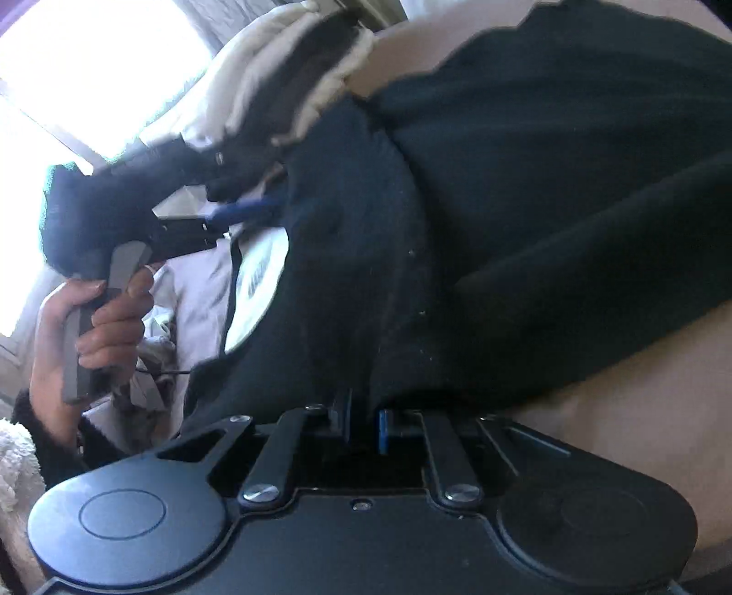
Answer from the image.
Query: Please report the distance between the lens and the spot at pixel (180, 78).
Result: 0.829 metres
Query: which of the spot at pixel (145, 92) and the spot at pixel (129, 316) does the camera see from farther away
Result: the spot at pixel (145, 92)
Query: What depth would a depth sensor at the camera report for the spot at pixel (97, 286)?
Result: 0.179 metres
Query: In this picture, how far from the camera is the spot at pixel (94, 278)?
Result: 0.181 metres
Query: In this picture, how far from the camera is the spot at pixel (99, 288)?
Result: 0.180 metres
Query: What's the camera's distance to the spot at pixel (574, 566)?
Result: 0.034 metres
